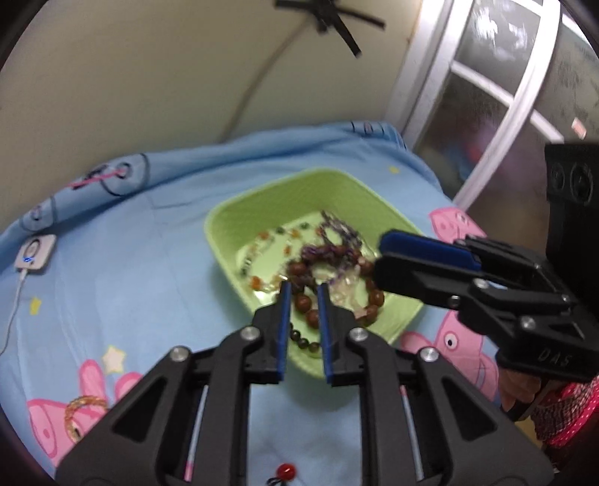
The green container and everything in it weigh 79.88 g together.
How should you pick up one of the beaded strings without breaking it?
Grip it gently and lift slowly
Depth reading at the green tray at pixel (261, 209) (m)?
The camera is separated from the green tray at pixel (261, 209) by 0.221 m.
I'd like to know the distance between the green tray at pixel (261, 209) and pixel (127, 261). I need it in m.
The straight-line distance between the green tray at pixel (261, 209) and pixel (127, 261) is 0.154 m.
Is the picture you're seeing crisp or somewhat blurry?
Somewhat blurry
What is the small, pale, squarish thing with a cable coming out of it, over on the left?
It looks like a small electronic device, but its exact purpose isn't clear.
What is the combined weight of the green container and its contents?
79.88 g
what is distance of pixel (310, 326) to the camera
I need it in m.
From the viewpoint of this photo, pixel (310, 326) is 0.181 m away.
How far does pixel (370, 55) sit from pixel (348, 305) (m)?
The Euclidean distance from pixel (348, 305) to pixel (370, 55) measures 0.424 m.
